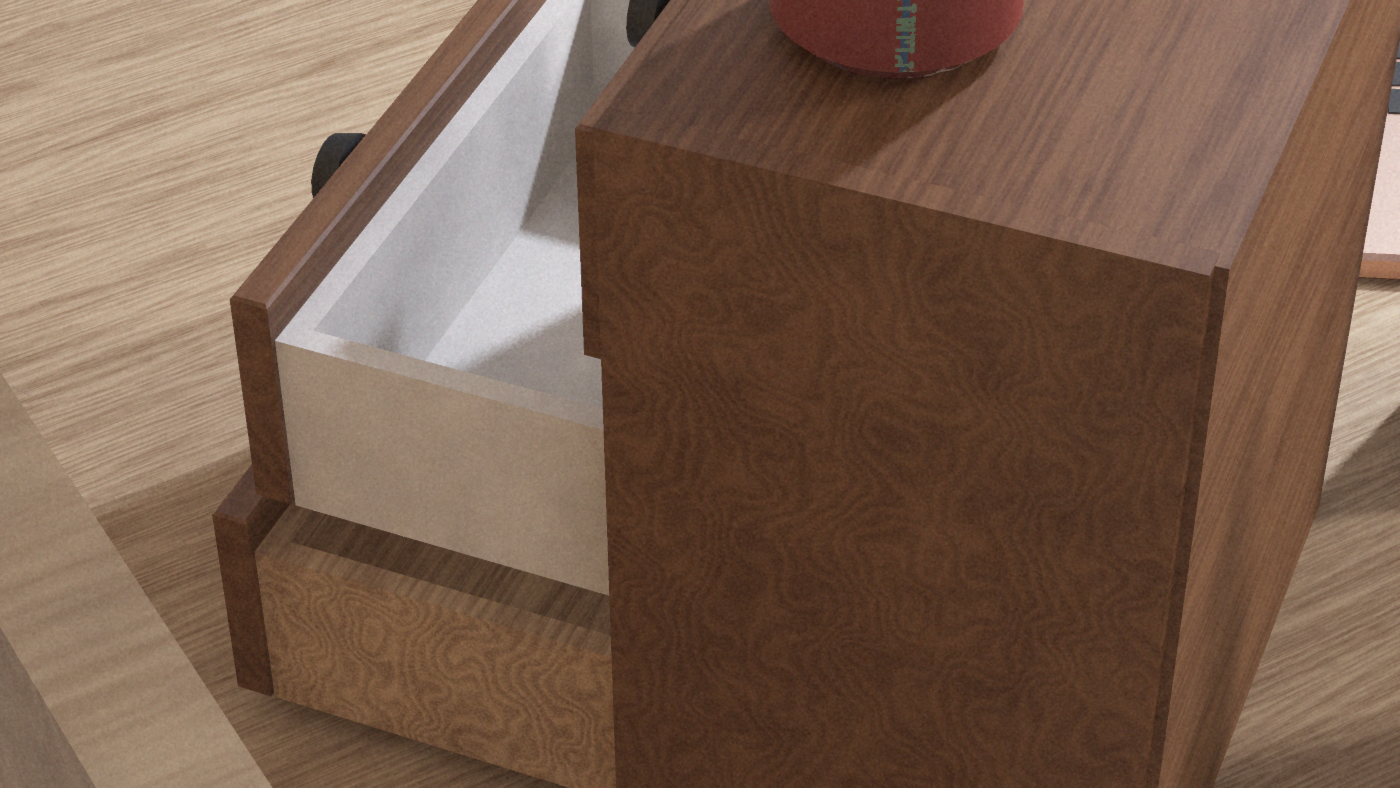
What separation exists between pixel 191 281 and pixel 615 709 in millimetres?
338

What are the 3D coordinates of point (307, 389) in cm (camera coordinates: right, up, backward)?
(-11.2, 0.1, -88.0)

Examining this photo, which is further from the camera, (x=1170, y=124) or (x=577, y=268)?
(x=577, y=268)

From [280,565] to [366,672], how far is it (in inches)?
1.77

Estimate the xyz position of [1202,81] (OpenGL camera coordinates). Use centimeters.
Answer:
(12.6, 7.8, -76.9)

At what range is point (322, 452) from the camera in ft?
2.94

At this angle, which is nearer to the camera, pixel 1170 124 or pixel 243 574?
pixel 1170 124

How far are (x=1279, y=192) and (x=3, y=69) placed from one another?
662 mm

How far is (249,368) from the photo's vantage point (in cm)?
88.1

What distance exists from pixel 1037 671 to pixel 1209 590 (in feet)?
0.18

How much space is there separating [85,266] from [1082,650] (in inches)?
19.74

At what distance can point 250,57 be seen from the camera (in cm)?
126.3

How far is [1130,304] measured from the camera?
72.4cm

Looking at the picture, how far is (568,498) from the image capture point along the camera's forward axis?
866 millimetres

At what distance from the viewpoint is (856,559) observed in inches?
32.01

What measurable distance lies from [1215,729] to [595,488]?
0.688 ft

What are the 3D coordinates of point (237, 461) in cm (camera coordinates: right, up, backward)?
(-16.2, -2.4, -107.6)

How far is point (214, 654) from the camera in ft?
3.30

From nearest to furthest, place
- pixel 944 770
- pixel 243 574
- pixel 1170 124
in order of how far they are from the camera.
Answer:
1. pixel 1170 124
2. pixel 944 770
3. pixel 243 574

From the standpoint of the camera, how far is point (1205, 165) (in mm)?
742

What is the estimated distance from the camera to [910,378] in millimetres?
765

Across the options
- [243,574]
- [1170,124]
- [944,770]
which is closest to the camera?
[1170,124]

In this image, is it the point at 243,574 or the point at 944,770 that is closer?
the point at 944,770
